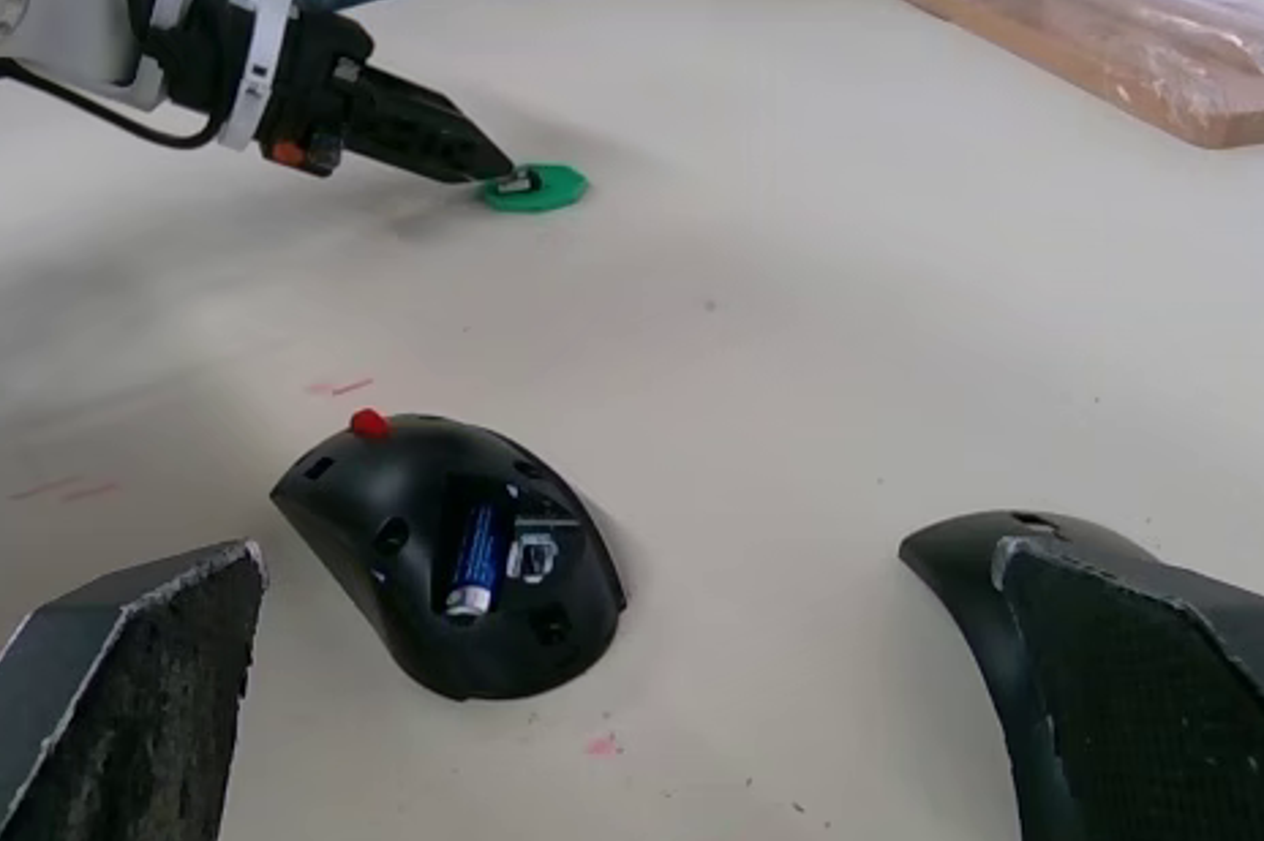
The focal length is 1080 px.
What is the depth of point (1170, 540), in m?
0.273
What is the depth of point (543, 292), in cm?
40.7
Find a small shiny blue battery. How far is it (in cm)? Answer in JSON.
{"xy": [483, 548], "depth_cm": 25.6}
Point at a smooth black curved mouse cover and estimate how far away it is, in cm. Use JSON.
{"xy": [380, 499], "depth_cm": 26.7}
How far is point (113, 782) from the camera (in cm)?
6.8
